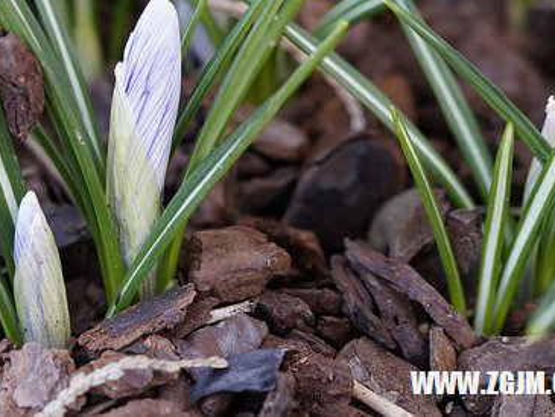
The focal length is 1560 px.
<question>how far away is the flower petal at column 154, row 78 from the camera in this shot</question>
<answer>284 mm</answer>
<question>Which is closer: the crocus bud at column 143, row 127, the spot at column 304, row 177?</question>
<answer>the crocus bud at column 143, row 127</answer>
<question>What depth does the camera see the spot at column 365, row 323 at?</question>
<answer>307 mm</answer>
